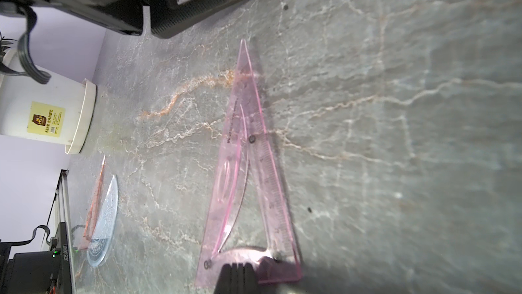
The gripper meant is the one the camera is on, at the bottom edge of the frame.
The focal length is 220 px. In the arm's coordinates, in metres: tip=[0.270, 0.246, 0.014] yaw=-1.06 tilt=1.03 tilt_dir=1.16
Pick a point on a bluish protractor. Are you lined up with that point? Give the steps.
Bluish protractor: pixel (106, 220)
Spot straight below the gripper: (252, 275)
Error right in the picture ≈ -0.226 m
Error up in the picture ≈ 0.021 m
Picture right, in the arm's axes = (cos(yaw), sin(yaw)) = (cos(-1.06), sin(-1.06)) = (0.489, -0.872)
Picture up, in the arm's axes = (-sin(yaw), cos(yaw)) = (0.872, 0.489)
Move = error right · picture right + error up · picture up = -0.226 · (0.489, -0.872) + 0.021 · (0.872, 0.489) = (-0.092, 0.207) m
New position = tip + move = (0.270, 0.246) + (-0.092, 0.207) = (0.178, 0.453) m
Length of the move = √((-0.092)² + 0.207²) = 0.227 m
Lined up (within 0.02 m)? 0.227 ≥ 0.02, so no
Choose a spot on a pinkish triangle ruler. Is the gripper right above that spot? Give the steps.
Pinkish triangle ruler: pixel (255, 172)
Spot straight below the gripper: (252, 275)
Error right in the picture ≈ 0.003 m
Error up in the picture ≈ 0.044 m
Picture right, in the arm's axes = (cos(yaw), sin(yaw)) = (cos(-1.06), sin(-1.06)) = (0.489, -0.872)
Picture up, in the arm's axes = (-sin(yaw), cos(yaw)) = (0.872, 0.489)
Move = error right · picture right + error up · picture up = 0.003 · (0.489, -0.872) + 0.044 · (0.872, 0.489) = (0.040, 0.019) m
New position = tip + move = (0.270, 0.246) + (0.040, 0.019) = (0.310, 0.265) m
Length of the move = √(0.040² + 0.019²) = 0.044 m
Lined up (within 0.02 m)? 0.044 ≥ 0.02, so no
